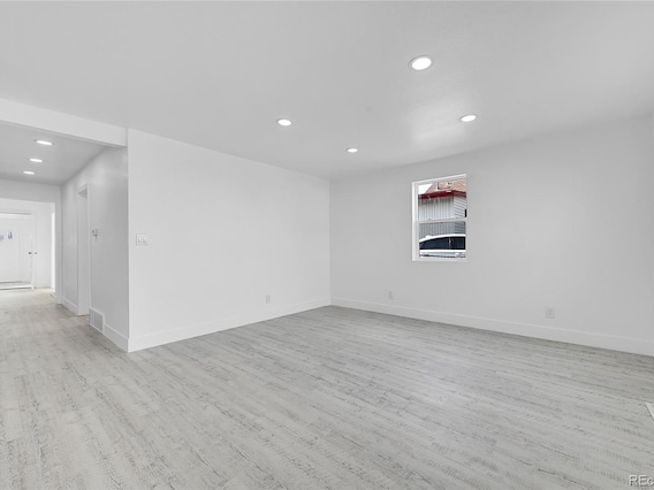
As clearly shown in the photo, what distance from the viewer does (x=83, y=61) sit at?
7.07 feet

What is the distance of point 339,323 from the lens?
4.52 meters

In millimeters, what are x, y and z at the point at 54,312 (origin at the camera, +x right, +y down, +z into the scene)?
(-4962, 1228, 5619)

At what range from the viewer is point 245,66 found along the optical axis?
2.19m

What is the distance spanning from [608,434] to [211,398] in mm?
2666

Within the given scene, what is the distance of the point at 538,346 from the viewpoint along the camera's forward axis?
3.32 metres

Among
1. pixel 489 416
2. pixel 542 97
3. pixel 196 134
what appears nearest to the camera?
pixel 489 416

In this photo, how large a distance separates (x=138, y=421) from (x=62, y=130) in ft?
9.46

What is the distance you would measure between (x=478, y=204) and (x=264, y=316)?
3.60 m

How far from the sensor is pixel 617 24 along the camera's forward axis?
172 centimetres

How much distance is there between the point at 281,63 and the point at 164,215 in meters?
2.47

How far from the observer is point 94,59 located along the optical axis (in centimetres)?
212

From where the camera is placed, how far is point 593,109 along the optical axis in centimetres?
285

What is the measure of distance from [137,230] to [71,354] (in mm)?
1506

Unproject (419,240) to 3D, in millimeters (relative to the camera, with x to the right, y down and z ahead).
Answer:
(1537, -69, 4895)

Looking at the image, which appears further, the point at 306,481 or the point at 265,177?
the point at 265,177

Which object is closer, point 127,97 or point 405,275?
point 127,97

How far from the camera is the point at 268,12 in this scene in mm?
1667

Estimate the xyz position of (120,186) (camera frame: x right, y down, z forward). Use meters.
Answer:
(-2.45, -0.69, 3.64)

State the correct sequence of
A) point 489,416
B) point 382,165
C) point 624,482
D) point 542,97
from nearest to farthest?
1. point 624,482
2. point 489,416
3. point 542,97
4. point 382,165

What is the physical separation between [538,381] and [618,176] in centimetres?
240

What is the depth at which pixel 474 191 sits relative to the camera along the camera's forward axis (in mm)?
4129

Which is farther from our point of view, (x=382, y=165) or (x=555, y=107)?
(x=382, y=165)
